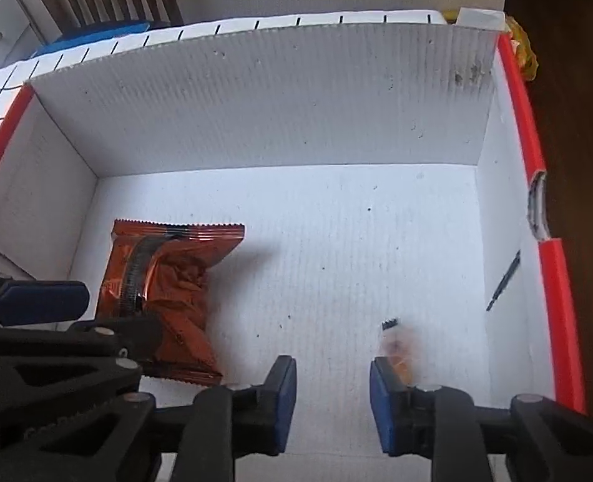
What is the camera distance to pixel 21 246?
24.7cm

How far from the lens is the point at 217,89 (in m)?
0.25

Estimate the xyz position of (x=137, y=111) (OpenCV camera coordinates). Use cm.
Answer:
(-9.9, -8.0, 26.9)

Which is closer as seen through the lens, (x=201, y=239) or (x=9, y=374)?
(x=9, y=374)

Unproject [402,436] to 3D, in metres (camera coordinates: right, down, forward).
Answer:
(0.023, 0.043, 0.093)

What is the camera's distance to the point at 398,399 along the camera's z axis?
0.10 m

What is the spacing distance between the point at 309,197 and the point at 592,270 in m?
1.00

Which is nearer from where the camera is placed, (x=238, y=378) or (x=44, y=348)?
(x=44, y=348)

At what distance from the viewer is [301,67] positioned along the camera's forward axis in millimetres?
233

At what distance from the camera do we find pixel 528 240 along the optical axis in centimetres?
15.7

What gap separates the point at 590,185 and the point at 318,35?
118.0 centimetres

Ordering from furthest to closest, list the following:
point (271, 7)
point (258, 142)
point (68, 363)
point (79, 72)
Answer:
point (271, 7)
point (258, 142)
point (79, 72)
point (68, 363)

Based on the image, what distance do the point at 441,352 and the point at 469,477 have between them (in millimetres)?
179

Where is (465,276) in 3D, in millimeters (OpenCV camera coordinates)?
(95, 19, 249)

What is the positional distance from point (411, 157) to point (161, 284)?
0.17 meters

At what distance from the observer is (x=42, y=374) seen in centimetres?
10.1

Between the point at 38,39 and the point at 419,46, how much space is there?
1.32 meters

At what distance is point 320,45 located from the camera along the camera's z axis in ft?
0.72

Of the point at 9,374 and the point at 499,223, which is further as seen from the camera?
the point at 499,223

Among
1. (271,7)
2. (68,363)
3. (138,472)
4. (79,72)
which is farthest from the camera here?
(271,7)

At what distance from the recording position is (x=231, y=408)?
3.64 inches

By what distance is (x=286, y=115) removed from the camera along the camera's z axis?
265mm

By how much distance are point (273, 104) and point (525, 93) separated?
0.457ft
